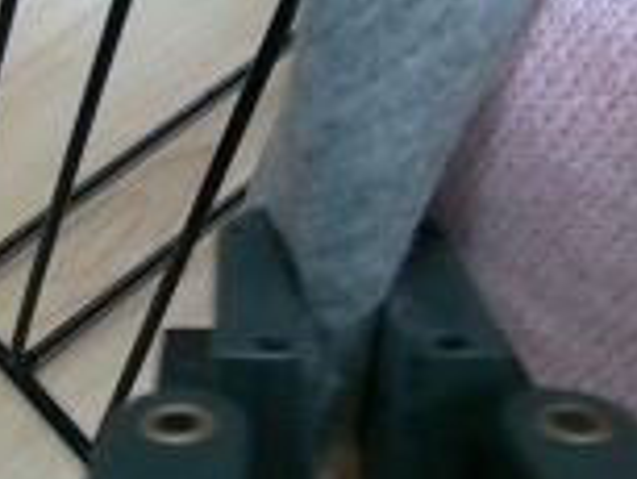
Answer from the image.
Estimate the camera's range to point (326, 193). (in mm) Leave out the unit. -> 93
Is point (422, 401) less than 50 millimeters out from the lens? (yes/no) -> no
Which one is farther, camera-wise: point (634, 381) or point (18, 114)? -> point (18, 114)
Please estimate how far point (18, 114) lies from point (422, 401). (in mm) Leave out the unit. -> 208
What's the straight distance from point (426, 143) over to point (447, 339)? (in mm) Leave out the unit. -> 20
